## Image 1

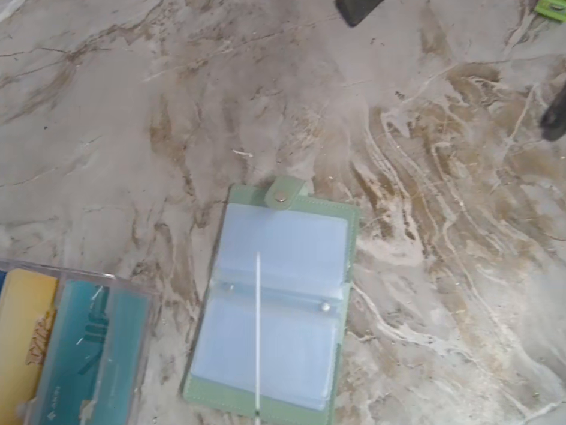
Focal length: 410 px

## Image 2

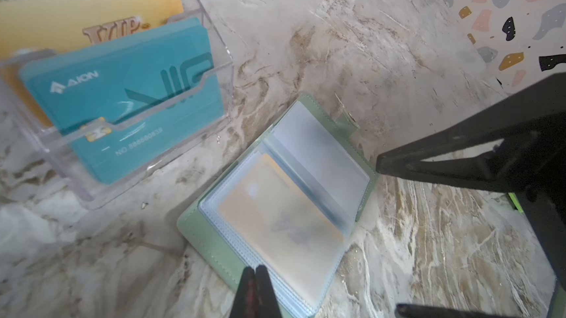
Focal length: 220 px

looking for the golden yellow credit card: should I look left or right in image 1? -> Left
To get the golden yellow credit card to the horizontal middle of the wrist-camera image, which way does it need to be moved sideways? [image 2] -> Right
